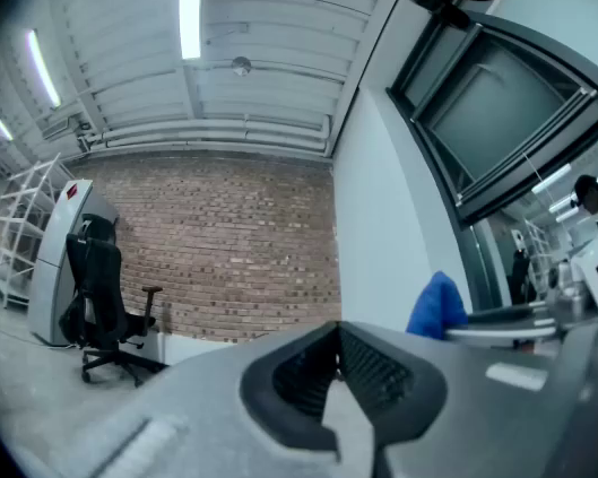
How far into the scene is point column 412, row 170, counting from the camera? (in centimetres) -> 73.4 cm
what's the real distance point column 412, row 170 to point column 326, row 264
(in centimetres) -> 111.8 cm
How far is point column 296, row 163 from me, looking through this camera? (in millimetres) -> 2065 mm
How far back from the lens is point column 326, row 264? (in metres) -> 1.605 m
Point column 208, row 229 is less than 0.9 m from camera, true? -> No
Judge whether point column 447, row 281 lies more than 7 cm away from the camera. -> Yes
